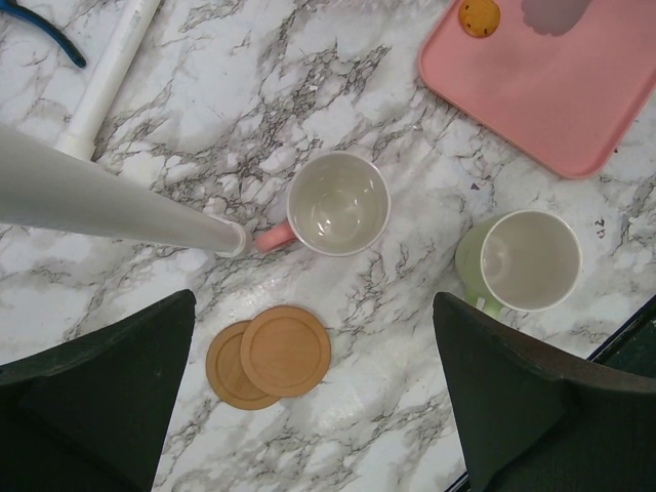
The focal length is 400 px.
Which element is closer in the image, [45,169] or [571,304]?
[45,169]

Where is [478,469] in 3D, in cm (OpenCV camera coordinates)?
(3.9, 5.8, 10.6)

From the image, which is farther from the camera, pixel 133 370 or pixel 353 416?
pixel 353 416

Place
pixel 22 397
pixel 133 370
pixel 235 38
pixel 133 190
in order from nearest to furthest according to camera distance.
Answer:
1. pixel 22 397
2. pixel 133 370
3. pixel 133 190
4. pixel 235 38

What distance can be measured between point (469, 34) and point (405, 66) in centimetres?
7.5

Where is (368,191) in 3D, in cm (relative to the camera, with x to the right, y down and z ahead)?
(3.3, -5.3, 35.4)

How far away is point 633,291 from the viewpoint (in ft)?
1.35

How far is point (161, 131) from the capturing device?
416 mm

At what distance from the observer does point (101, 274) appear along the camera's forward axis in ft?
1.35

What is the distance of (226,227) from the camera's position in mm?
328

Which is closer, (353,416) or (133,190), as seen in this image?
(133,190)

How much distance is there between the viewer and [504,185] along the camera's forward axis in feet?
1.36

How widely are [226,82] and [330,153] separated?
0.18 meters

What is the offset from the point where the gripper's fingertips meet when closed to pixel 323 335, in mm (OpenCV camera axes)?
(-1, 65, 250)

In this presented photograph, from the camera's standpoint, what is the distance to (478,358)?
0.344 feet

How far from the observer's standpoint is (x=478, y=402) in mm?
105

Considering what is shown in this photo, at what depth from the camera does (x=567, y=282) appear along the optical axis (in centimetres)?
31.7

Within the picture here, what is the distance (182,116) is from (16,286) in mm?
247

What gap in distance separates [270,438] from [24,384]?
1.252 ft

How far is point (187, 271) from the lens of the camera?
0.41m

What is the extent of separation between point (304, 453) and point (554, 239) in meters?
0.31

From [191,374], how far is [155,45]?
0.34 m

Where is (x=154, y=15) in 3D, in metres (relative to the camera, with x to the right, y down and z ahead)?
(-0.186, -0.247, 0.418)

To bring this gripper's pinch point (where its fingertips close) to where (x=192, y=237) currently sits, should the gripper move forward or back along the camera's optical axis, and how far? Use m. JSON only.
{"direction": "forward", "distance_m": 0.099}

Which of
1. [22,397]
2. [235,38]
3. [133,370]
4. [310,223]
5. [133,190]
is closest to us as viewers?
[22,397]

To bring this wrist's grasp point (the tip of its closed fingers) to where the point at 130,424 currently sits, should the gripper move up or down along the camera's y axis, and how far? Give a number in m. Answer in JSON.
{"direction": "down", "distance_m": 0.026}

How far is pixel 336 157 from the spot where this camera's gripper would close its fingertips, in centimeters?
19.1
